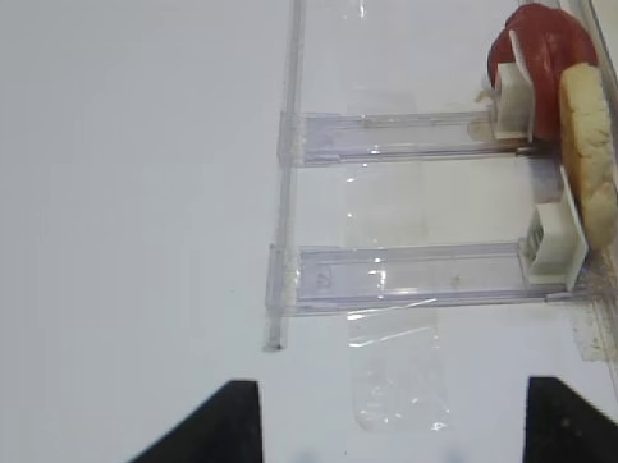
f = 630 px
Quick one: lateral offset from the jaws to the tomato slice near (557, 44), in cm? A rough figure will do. Right by 9 cm
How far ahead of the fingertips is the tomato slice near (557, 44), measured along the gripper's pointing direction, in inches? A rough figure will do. Roughly 10 in
